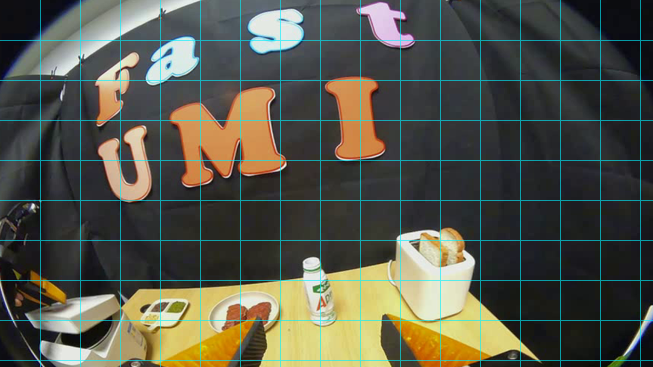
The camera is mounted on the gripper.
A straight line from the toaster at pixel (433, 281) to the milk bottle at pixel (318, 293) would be 0.24 metres long.
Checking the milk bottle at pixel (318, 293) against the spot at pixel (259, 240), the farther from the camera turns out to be the spot at pixel (259, 240).
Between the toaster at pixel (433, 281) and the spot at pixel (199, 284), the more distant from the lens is the spot at pixel (199, 284).
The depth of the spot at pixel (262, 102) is 0.72 metres.
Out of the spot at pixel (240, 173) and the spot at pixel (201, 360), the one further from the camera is the spot at pixel (240, 173).
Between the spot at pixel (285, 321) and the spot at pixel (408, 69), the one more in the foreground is the spot at pixel (285, 321).
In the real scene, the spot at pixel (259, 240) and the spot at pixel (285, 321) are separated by 0.36 metres, point to point.
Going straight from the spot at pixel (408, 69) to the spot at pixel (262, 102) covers 0.51 metres.
